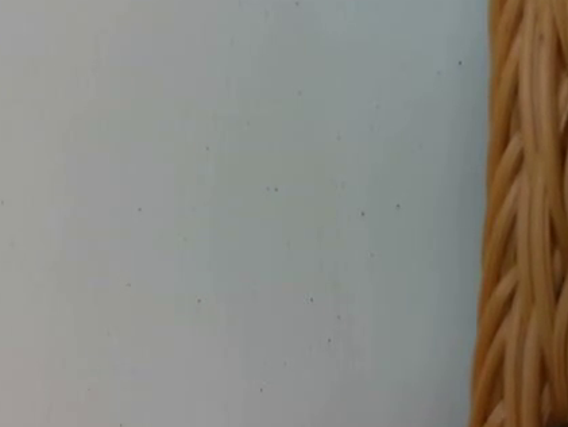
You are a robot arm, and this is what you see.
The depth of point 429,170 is 0.273m.
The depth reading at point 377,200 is 0.263m.
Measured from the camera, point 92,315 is 0.218m away.
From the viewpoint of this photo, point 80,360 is 0.216m away.
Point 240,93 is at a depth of 0.240m.
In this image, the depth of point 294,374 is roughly 0.248m.
